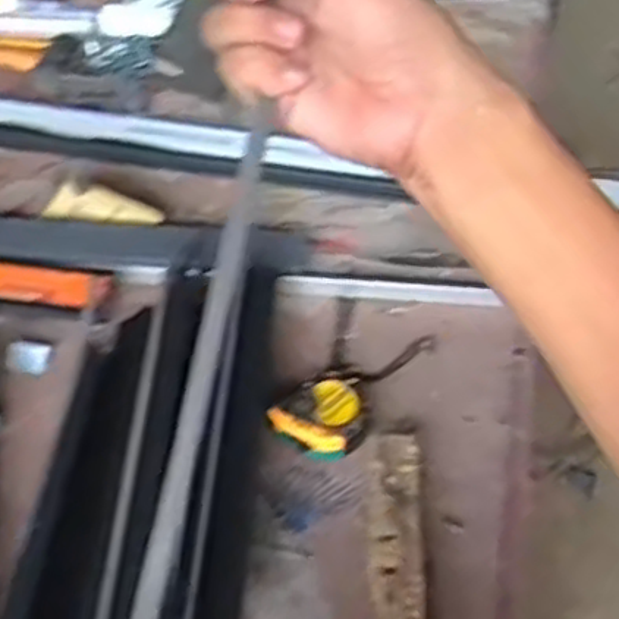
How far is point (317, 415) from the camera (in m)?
0.797
